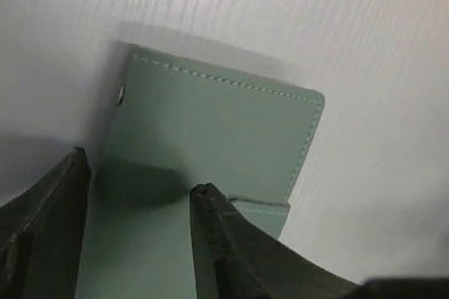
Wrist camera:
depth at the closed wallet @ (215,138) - 15.6 centimeters
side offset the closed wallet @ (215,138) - 2.4 centimeters right
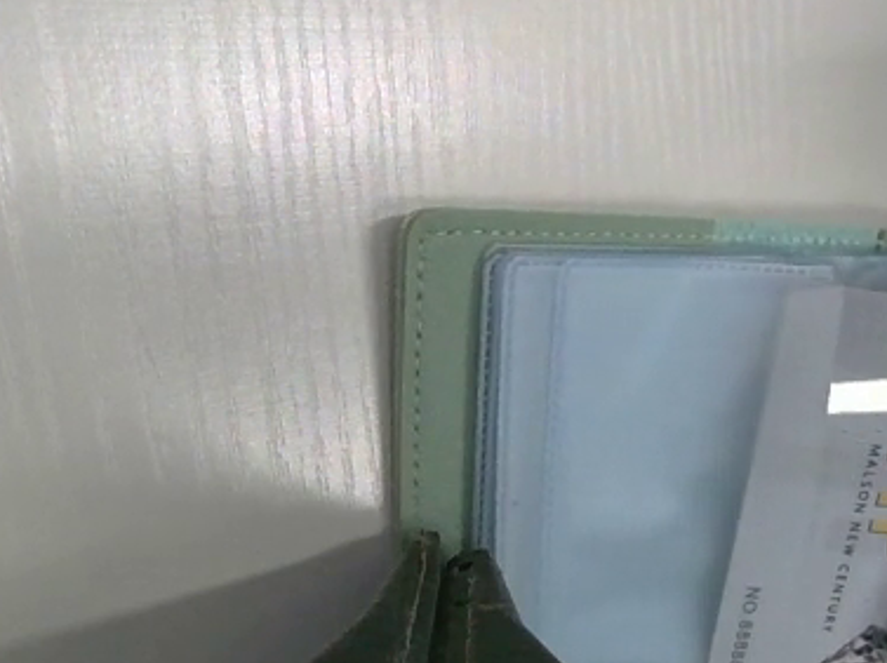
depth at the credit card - 17.2 centimeters
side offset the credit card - 7.9 centimeters right
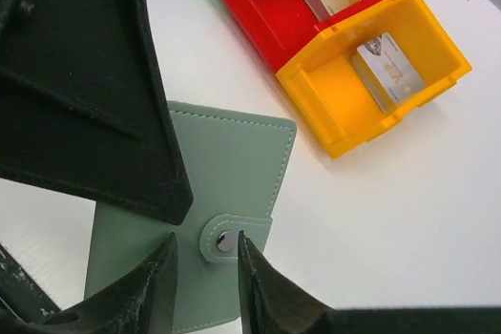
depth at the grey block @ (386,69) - 45.7 centimeters
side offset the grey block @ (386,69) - 21.0 centimeters right
